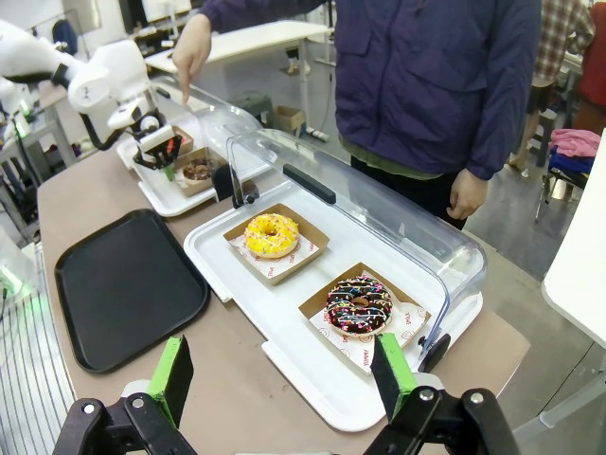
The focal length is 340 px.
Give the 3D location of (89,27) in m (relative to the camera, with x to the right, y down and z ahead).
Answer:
(-2.568, -2.484, 2.993)

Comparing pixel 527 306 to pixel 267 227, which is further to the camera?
pixel 527 306

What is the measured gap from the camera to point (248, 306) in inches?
20.33

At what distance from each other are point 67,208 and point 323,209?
0.677 metres

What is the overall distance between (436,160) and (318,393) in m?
0.477

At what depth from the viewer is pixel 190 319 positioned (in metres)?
0.508

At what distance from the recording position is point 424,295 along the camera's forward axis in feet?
1.636

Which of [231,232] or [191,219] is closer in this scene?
[231,232]

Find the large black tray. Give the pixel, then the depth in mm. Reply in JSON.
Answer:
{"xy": [128, 289], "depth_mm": 560}

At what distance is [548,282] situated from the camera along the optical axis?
497 millimetres

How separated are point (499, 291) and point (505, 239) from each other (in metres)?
0.419

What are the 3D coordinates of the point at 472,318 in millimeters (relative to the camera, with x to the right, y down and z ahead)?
(248, 124, 451)

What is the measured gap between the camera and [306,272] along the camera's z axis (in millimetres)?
559

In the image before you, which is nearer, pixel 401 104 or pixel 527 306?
pixel 401 104

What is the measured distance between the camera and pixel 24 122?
50.74 inches

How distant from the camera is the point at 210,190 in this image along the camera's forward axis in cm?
74.1

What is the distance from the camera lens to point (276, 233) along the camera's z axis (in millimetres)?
595

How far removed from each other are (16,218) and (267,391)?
6.193ft
